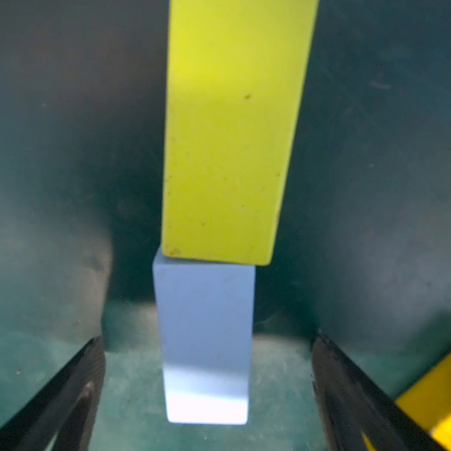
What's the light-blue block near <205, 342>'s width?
1.1 inches
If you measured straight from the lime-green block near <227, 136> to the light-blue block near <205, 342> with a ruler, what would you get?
2.2 inches
